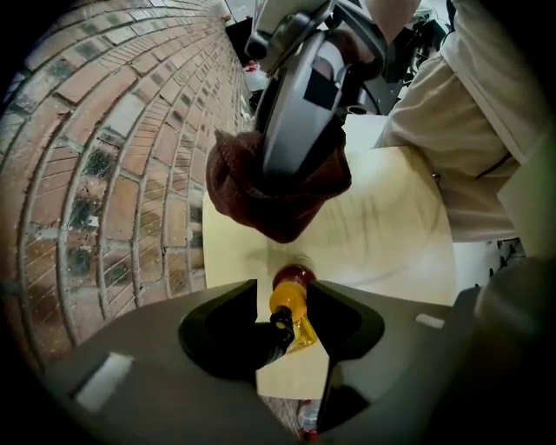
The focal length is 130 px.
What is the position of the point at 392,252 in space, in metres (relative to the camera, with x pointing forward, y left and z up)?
(0.209, -0.224, -0.068)

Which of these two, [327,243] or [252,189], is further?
[327,243]

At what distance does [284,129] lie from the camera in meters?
0.08

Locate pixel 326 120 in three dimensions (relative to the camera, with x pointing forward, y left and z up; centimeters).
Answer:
(8.0, -3.4, 7.2)

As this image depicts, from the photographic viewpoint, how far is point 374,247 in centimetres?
22.1

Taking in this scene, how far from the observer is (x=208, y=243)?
0.31 metres

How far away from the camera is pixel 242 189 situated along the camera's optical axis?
90 mm

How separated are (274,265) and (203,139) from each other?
47.0 cm

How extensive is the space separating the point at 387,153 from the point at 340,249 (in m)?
0.26

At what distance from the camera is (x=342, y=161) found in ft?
0.31

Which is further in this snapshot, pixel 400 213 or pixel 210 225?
pixel 210 225

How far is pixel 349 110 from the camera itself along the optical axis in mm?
110

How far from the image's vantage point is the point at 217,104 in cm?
49.5

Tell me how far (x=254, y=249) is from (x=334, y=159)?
0.772 feet

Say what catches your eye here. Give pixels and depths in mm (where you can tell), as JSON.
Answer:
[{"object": "yellow table", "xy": [395, 230], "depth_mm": 215}, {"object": "bottle", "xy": [291, 295]}]

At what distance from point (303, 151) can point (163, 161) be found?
1.060 feet

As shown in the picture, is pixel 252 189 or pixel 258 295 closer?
pixel 252 189

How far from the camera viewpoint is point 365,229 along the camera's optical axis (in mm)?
231
